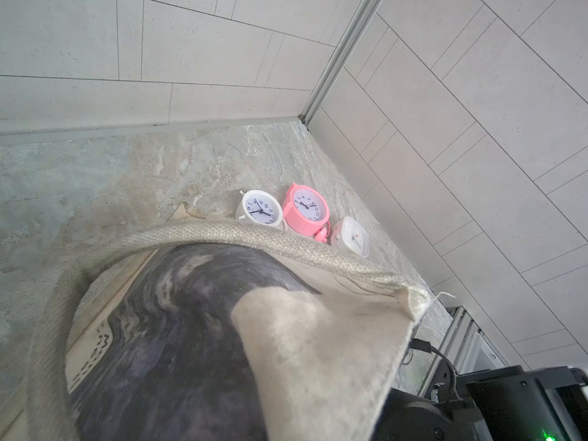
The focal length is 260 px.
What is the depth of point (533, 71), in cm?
51.3
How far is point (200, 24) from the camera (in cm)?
44.9
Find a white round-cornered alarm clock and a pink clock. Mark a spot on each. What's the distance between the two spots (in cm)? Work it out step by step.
White round-cornered alarm clock: pixel (349, 239), depth ≈ 59.0 cm
Pink clock: pixel (304, 206), depth ≈ 58.2 cm
Difference in the image plane ≈ 12.0 cm
Depth difference = 59.0 - 58.2 = 0.8 cm
Total distance = √(difference in the image plane² + depth difference²) = √(12.0² + 0.8²) = 12.0 cm
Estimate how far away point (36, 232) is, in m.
0.34
